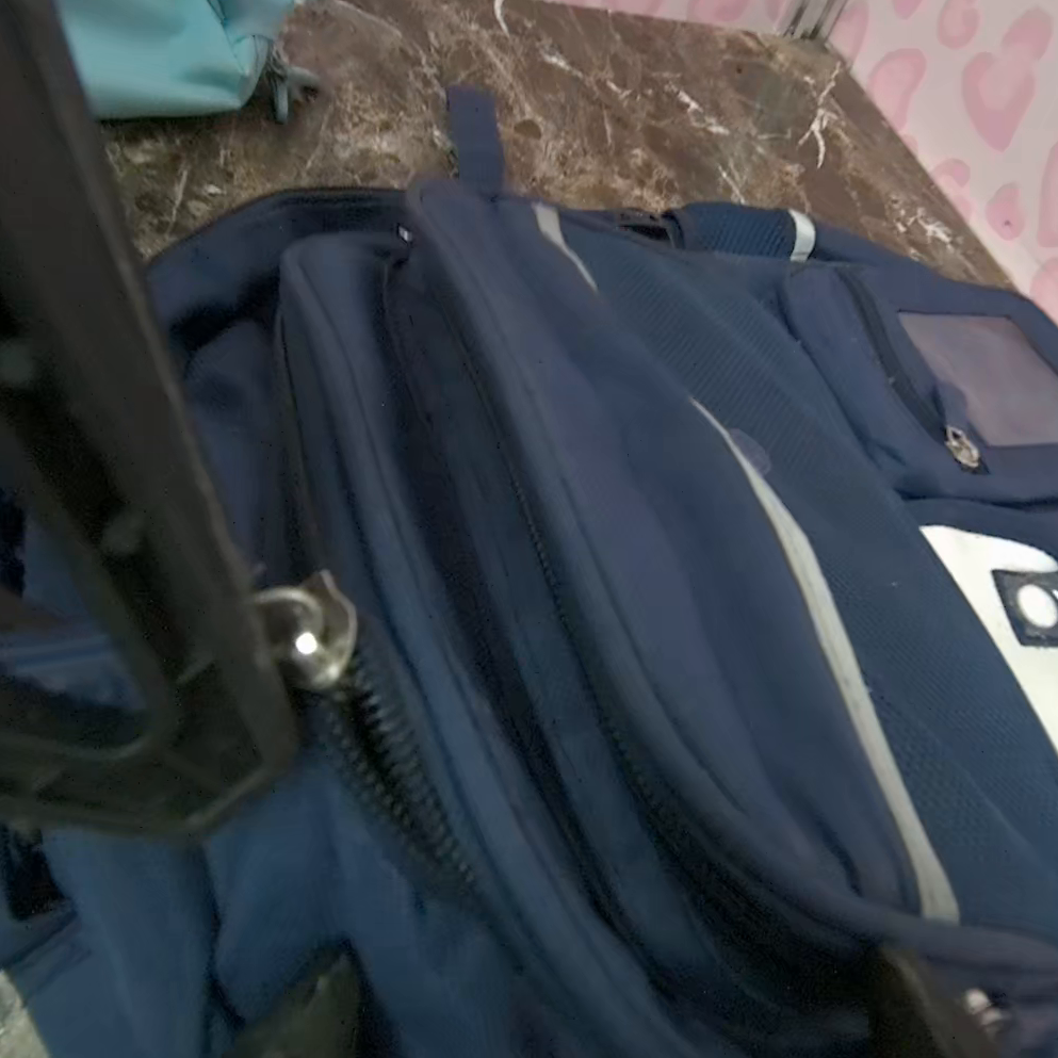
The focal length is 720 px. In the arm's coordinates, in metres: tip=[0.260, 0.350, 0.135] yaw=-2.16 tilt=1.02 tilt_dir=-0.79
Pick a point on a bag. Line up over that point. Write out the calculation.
Bag: pixel (629, 438)
Going straight down, the gripper lands at: (454, 956)
Gap right in the image ≈ 0.009 m
Gap up in the image ≈ 0.082 m
Image right, in the arm's axes = (cos(yaw), sin(yaw)) = (cos(-2.16), sin(-2.16)) = (-0.556, -0.831)
Image up, in the arm's axes = (-sin(yaw), cos(yaw)) = (0.831, -0.556)
Move = gap right × image right + gap up × image up = 0.009 × (-0.556, -0.831) + 0.082 × (0.831, -0.556) = (0.063, -0.053) m
New position = tip + move = (0.260, 0.350) + (0.063, -0.053) = (0.323, 0.297) m
Distance to move = √(0.063² + (-0.053)²) = 0.082 m
Already lined up (within 0.02 m)? 0.082 ≥ 0.02, so no
